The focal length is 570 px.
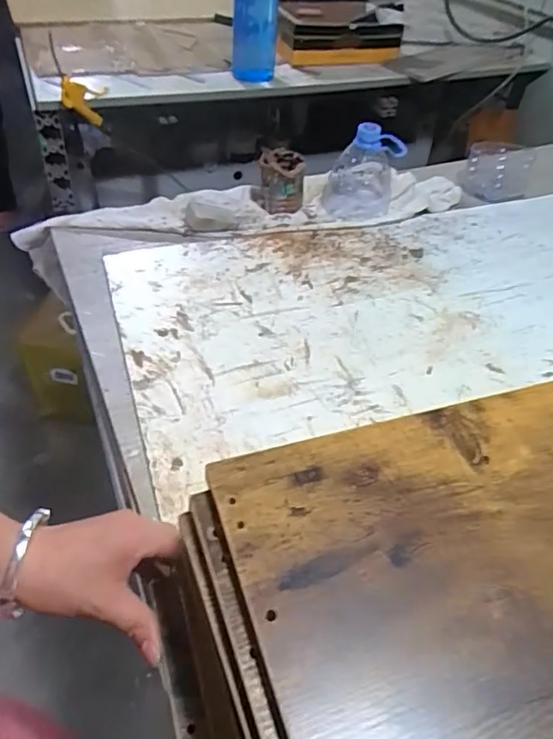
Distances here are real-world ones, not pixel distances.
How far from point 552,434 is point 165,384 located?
353 millimetres

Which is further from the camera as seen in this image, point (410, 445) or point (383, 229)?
point (383, 229)

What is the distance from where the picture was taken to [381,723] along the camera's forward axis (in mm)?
243

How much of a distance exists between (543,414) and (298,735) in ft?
0.789

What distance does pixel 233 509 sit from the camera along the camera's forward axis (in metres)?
0.307

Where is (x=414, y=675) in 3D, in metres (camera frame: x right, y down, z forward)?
(0.060, 0.132, 0.256)

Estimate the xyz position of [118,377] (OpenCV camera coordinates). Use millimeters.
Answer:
(-160, 7, 577)

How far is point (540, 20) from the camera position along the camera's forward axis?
1.479m

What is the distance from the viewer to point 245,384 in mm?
577

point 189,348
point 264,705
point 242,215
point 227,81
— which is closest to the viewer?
point 264,705

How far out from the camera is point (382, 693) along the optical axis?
0.822 ft

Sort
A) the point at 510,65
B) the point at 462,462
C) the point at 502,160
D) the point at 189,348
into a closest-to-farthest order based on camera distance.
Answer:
the point at 462,462 < the point at 189,348 < the point at 502,160 < the point at 510,65

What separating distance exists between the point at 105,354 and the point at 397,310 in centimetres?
34.0

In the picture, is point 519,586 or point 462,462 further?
point 462,462

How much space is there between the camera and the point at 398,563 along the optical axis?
11.50 inches

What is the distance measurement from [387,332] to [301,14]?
1174 millimetres

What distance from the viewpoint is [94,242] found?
763mm

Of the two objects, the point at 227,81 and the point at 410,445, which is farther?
the point at 227,81

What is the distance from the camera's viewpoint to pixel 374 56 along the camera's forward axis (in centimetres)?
149.0

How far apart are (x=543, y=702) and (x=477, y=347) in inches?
17.35

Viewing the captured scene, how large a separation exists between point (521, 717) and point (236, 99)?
1341 millimetres

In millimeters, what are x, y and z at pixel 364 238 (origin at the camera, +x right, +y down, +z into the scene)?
(124, -186, 795)

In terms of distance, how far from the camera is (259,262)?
73.9 cm
